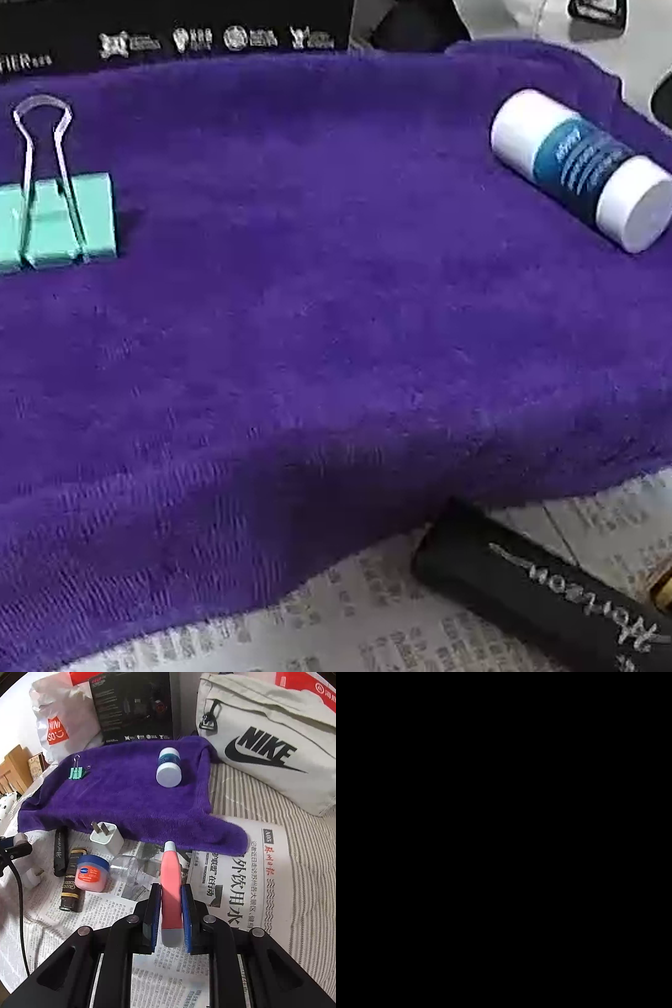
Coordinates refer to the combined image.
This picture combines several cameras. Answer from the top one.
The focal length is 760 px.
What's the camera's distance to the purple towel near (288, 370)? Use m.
Roughly 0.204 metres.
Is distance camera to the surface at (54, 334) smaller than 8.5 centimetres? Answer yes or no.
no
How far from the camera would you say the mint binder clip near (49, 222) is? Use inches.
About 9.0 inches.
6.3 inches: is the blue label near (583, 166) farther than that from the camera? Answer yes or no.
yes
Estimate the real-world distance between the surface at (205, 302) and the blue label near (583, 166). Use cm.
About 16.1 centimetres apart.
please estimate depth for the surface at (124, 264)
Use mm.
The surface at (124, 264) sits about 233 millimetres away.
